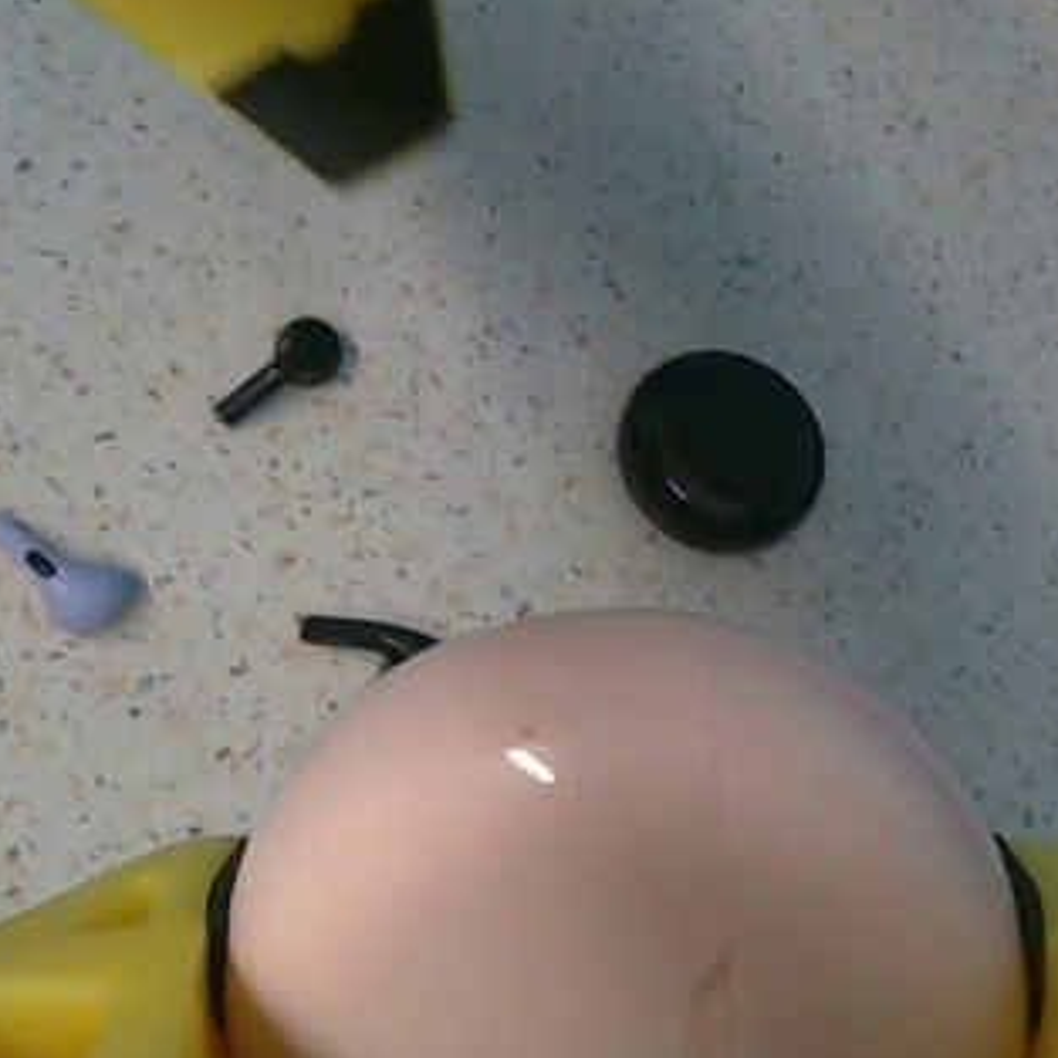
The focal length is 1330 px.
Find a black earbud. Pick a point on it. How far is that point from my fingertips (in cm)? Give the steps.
Where the fingertips would meet: pixel (633, 927), depth ≈ 9.3 cm
Black earbud: pixel (278, 370), depth ≈ 29.3 cm
Ahead = object depth - fingertip depth = 29.3 - 9.3 = 20.0 cm
Right of the fingertips ≈ -7.5 cm
Down from the fingertips ≈ -4.9 cm
Straight-line distance = sqrt(ahead^2 + right^2 + down^2) = sqrt(20.0^2 + (-7.5)^2 + (-4.9)^2) = 21.9 cm
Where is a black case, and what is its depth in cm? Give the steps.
Location: (721, 447)
Opposite edges: (616, 452), (823, 452)
Span in the image = 823 - 616 = 207 px
True span ≈ 4.8 cm
Distance = focal length * true span / span in the image = 1330 * 4.8 / 207 = 30.8 cm
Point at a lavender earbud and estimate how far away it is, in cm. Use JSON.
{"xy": [62, 583], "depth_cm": 25.5}
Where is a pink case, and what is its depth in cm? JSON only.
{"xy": [627, 914], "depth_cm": 6.9}
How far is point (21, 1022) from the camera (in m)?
0.07
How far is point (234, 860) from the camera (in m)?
0.09
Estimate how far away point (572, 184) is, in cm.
34.8
